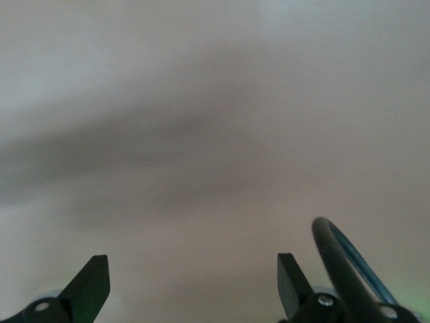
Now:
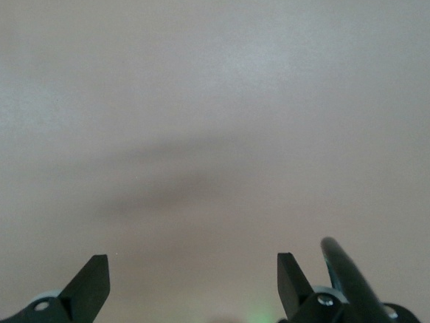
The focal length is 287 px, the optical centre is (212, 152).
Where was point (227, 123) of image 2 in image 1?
[409, 72]
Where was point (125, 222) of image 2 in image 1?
[255, 205]
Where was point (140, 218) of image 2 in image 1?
[275, 200]
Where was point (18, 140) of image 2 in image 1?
[121, 118]
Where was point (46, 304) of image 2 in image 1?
on the gripper
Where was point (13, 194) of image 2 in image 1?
[124, 179]
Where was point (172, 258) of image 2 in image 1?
[313, 241]
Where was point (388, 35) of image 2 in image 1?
out of view
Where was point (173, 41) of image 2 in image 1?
out of view
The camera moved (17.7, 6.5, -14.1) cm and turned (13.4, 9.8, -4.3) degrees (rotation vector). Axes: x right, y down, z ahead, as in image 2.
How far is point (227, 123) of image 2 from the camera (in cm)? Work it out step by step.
In image 1: (409, 72)
Lens distortion: small
Without the rotation = (409, 72) rotated by (-13.4, -9.8, 4.3) degrees = (342, 157)
Disparity in x = 342 - 227 = 115 px
Pixels from centre = 342 - 212 = 130 px
Depth = (focal length × move right - pixels from centre × move ahead) / disparity = (287 × 17.7 - 130 × (-14.1)) / 115 = (5079.9 - (-1833)) / 115 = 6912.9 / 115 = 60.1 cm
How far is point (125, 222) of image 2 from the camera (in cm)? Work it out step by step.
In image 1: (255, 205)
Lens distortion: small
Without the rotation = (255, 205) rotated by (-13.4, -9.8, 4.3) degrees = (200, 280)
Disparity in x = 200 - 125 = 75 px
Pixels from centre = 200 - 212 = -12 px
Depth = (focal length × move right - pixels from centre × move ahead) / disparity = (287 × 17.7 - (-12) × (-14.1)) / 75 = (5079.9 - 169.2) / 75 = 4910.7 / 75 = 65.5 cm
